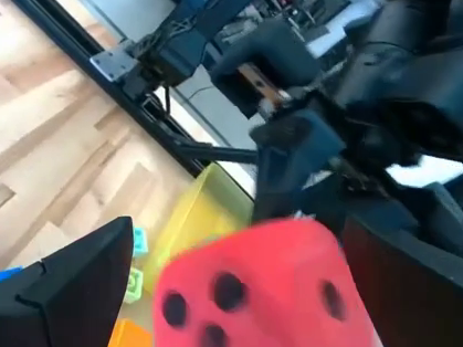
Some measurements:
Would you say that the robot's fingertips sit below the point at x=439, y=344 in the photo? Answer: no
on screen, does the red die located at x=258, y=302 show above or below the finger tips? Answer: below
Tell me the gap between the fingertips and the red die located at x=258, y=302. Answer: 3.7 cm
